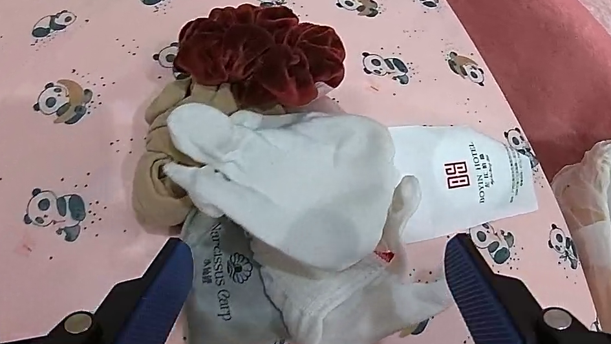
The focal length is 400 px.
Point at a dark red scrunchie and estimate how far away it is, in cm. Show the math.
Position in the image: (273, 59)
Opposite edges: (176, 51), (343, 61)
Size in the image = √((343 − 176)² + (61 − 51)²) = 167 px
True size ≈ 7.8 cm
Distance = focal length × true size / size in the image = 400 × 7.8 / 167 = 18.7 cm
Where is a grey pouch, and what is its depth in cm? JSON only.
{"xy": [230, 313], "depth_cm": 16.3}
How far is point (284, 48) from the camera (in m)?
0.179
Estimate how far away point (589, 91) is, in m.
0.369
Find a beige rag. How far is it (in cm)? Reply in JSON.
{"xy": [161, 202], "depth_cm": 14.9}
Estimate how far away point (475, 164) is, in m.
0.227
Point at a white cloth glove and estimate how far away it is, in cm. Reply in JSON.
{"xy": [309, 185], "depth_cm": 16.6}
